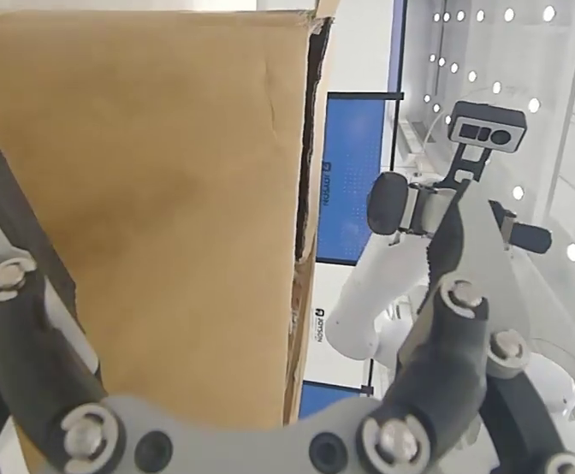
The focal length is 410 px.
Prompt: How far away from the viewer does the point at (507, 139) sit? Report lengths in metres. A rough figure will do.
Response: 0.41 metres

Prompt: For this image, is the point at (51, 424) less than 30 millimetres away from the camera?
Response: no

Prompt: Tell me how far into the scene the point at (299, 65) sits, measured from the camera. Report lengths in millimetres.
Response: 138 millimetres

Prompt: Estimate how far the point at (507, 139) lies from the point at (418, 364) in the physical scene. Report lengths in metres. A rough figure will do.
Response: 0.40 metres

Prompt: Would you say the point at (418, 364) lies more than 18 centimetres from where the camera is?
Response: no

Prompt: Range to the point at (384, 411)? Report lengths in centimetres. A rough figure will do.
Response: 7 centimetres

